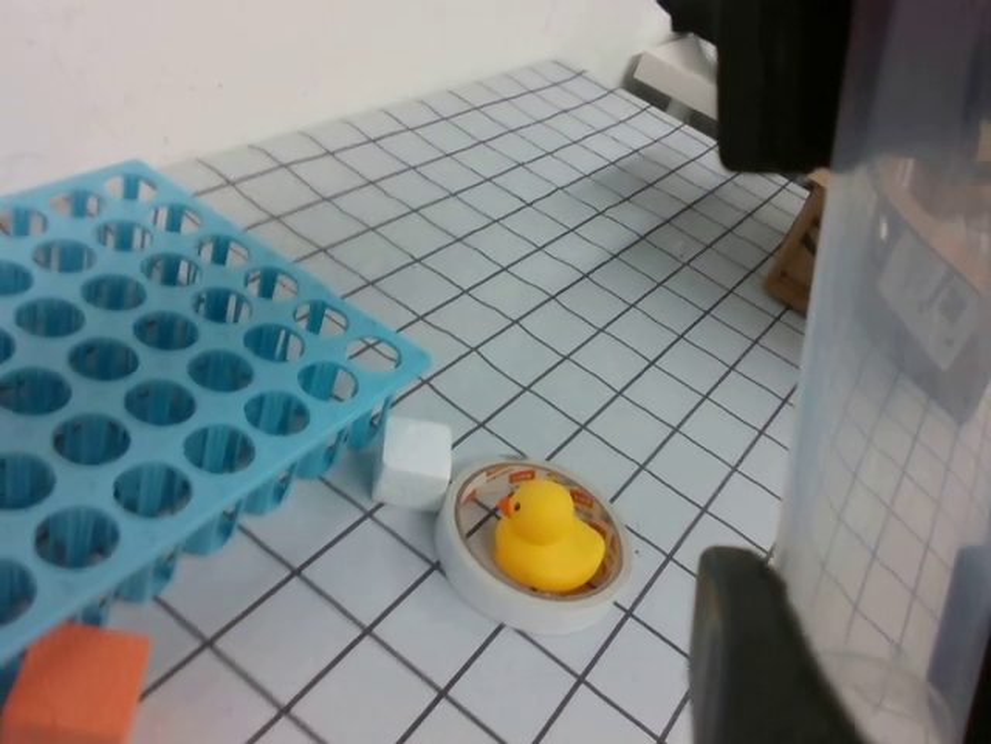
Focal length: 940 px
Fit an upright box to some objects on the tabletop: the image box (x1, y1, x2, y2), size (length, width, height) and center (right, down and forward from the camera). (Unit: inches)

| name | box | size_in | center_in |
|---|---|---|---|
| white cube | [373, 417, 452, 512] | [1.3, 1.3, 1.1] | [-1.6, 1.8, 17.6] |

